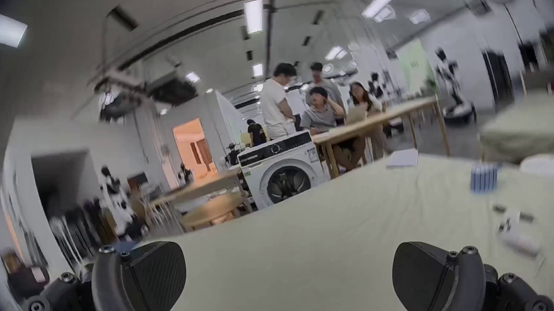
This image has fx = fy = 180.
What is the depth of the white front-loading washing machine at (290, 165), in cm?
135.7
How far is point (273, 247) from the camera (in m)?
0.527
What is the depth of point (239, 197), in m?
1.809
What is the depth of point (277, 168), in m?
1.365
